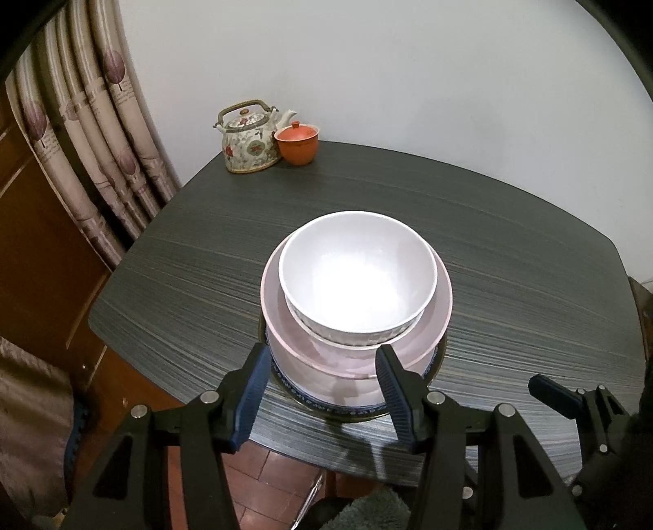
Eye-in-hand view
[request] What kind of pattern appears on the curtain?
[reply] The curtain has vertical stripes resembling bamboo stalks, with dark purplish bud-like motifs.
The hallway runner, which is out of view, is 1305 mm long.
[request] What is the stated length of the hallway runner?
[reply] 1305 mm
[request] Of the orange lidded cup at (297,143) and the surface at (482,307), which is a longer way from the camera?
[reply] the orange lidded cup at (297,143)
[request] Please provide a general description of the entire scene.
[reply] A dark, wood-grained table stands against a plain white wall, bearing a central stack of bowls and dishes, with a teapot and a small orange vessel near the back edge. A patterned curtain hangs to the left, above a reddish-brown tiled floor. Black gripper jaws extend into the view from the bottom of the picture.
[request] How far is the surface at (487,202) from me, looking through this camera? [inches]
[reply] about 15.9 inches
[request] Which has the larger distance to the camera, the surface at (246,416) or the dark table at (510,265)?
[reply] the dark table at (510,265)
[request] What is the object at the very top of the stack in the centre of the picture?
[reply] It is a white bowl.
[request] Which of the two, the floral teapot at (251,141) or the surface at (197,133), is further from the camera?
[reply] the surface at (197,133)
